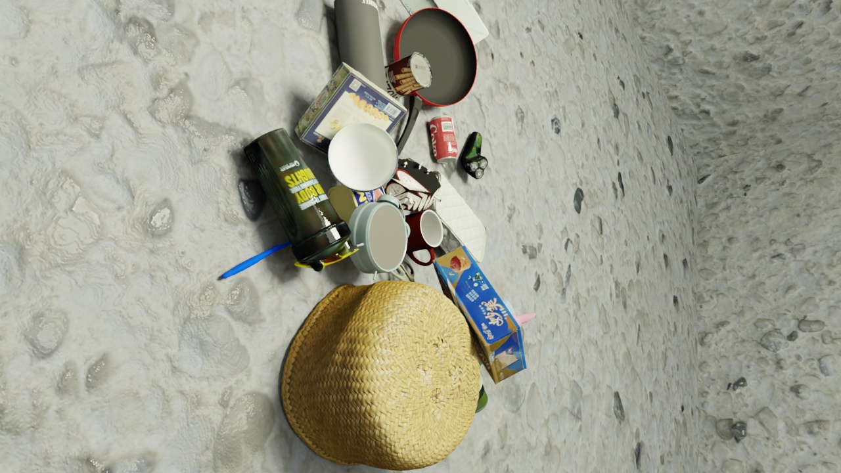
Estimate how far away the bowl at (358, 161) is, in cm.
102.5
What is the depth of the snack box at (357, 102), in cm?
104.2
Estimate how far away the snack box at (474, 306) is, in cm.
108.9
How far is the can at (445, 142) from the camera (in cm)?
133.8
